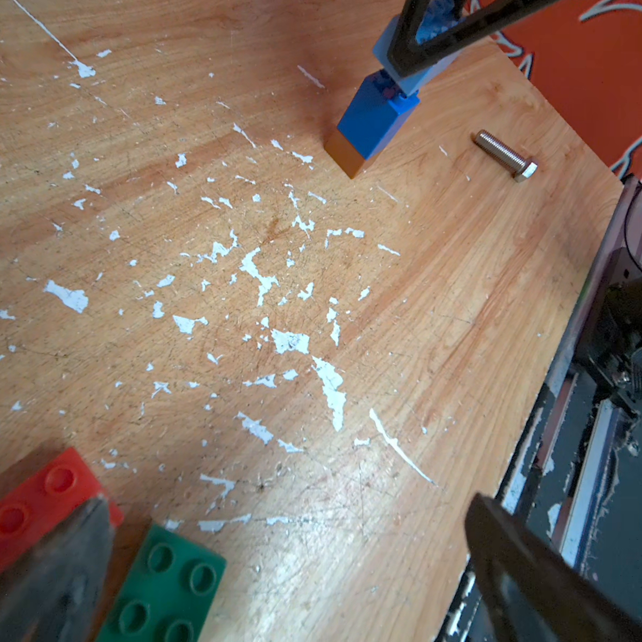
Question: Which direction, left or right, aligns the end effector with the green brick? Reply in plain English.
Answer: Left, no doubt.

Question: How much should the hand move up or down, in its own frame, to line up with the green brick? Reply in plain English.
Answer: Just 5.6 cm down.

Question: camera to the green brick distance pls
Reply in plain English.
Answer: Roughly 12.7 cm from the viewpoint.

